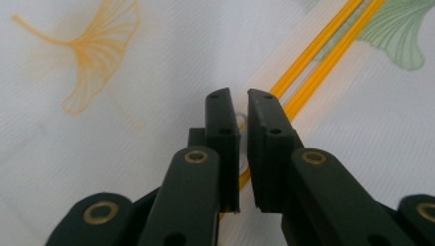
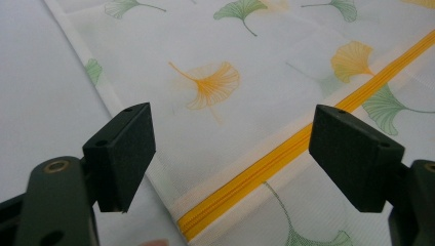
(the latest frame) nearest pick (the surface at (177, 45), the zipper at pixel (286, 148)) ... the zipper at pixel (286, 148)
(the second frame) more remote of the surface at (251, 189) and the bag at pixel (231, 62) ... the bag at pixel (231, 62)
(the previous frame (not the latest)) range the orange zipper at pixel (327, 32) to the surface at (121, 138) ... 4 in
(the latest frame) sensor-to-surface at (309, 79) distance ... 7 in
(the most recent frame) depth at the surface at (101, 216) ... 5 in
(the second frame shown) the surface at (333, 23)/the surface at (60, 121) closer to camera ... the surface at (60, 121)
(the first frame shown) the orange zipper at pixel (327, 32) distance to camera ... 5 in
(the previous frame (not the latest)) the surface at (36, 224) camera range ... 4 in
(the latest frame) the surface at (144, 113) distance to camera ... 4 in
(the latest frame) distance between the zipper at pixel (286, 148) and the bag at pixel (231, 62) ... 3 in
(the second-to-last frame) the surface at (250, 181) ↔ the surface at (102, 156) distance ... 2 in
